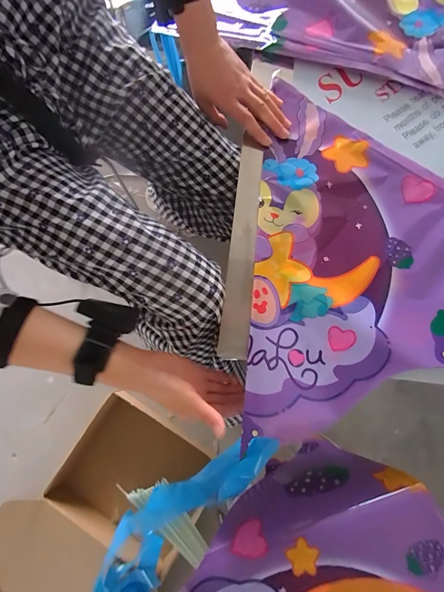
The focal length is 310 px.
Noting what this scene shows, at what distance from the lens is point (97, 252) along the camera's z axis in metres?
0.35

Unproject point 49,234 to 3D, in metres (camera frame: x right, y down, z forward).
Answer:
(-0.195, -0.070, 0.348)

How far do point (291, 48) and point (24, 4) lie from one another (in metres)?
0.35

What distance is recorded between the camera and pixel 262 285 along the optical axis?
0.38m

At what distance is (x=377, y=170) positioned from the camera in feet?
1.39

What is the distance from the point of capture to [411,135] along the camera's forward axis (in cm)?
44.0

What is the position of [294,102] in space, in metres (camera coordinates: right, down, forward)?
(0.108, -0.288, 0.456)

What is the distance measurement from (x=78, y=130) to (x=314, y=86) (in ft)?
1.14

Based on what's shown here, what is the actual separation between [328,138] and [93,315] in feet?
1.32

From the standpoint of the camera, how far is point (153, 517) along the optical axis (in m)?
0.55

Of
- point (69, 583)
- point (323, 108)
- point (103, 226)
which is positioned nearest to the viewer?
point (103, 226)

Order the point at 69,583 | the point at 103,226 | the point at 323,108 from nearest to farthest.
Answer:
the point at 103,226 → the point at 323,108 → the point at 69,583

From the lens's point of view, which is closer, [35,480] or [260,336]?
[260,336]

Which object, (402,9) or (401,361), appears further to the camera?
(402,9)

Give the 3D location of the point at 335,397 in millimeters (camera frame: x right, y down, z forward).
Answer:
(133, 119, 360)

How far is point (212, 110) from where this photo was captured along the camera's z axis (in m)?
0.46

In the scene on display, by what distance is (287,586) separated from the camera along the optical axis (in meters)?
0.35

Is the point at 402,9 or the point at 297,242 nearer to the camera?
the point at 297,242

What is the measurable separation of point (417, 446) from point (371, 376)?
0.59 m

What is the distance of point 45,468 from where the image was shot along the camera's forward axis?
0.75m

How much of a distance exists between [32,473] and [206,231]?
72.4 cm

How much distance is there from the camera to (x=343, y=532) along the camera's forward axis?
0.36 meters

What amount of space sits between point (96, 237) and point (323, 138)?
0.34m
